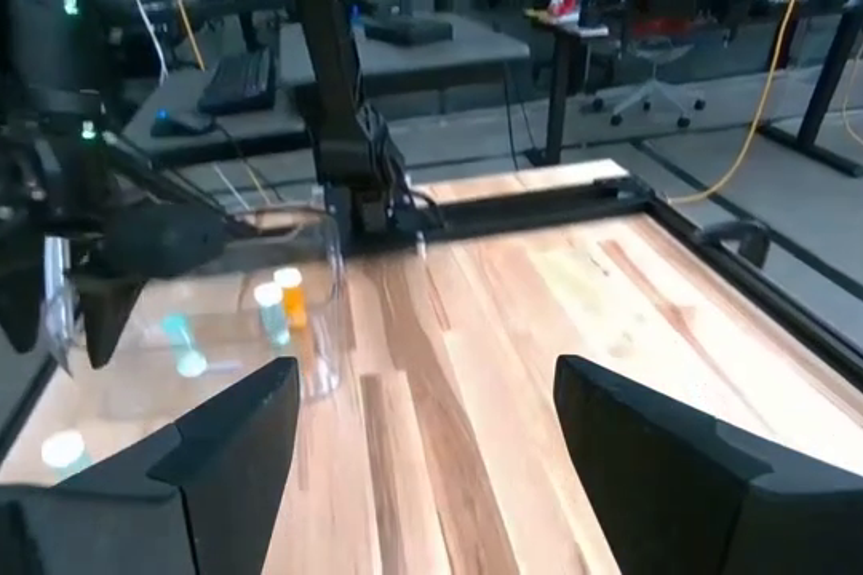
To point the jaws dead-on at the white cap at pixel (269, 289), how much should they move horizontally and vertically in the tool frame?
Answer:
Move 5.0 inches to the left and 5.1 inches down.
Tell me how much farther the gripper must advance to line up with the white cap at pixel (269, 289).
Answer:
15.3 inches ahead.
